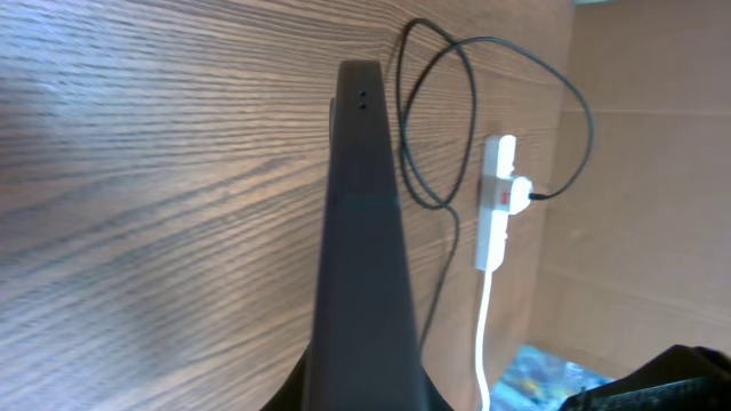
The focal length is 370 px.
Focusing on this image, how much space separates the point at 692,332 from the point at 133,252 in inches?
38.71

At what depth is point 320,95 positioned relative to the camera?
0.278 meters

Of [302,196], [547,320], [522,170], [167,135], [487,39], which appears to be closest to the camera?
[167,135]

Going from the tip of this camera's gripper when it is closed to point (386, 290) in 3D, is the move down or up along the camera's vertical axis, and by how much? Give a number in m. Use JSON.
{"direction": "up", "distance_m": 0.019}

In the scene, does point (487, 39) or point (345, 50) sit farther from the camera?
point (487, 39)

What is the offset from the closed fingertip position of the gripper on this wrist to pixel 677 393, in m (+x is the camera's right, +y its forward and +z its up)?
(0.140, 0.069, -0.050)

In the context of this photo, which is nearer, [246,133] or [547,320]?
[246,133]

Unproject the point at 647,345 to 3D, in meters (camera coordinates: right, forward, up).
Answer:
(0.610, 0.799, -0.303)

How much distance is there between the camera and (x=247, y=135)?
23.7 cm

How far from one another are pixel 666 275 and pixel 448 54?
0.700m

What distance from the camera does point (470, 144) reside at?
19.22 inches

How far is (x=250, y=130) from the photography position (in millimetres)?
238

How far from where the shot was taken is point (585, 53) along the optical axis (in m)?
0.772

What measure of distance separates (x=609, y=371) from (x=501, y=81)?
2.459ft

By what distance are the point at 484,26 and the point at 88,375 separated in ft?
1.670

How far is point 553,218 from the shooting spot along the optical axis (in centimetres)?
87.0

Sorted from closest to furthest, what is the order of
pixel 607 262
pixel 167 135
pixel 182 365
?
pixel 167 135 → pixel 182 365 → pixel 607 262

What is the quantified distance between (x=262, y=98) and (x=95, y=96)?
9.3 cm

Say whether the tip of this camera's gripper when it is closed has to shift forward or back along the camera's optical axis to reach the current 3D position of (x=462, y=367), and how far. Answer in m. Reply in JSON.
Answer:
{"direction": "back", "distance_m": 0.027}

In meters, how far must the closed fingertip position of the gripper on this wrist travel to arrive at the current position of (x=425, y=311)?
0.402

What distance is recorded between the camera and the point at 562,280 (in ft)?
2.896

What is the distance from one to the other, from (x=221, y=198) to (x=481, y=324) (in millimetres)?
533

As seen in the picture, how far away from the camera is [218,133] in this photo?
0.729 ft

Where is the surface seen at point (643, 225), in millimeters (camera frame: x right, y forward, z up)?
(573, 760, -40)

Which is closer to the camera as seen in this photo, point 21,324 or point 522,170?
point 21,324

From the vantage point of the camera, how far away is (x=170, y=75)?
19.6 centimetres

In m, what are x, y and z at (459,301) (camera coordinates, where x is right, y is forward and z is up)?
(0.140, 0.559, -0.145)
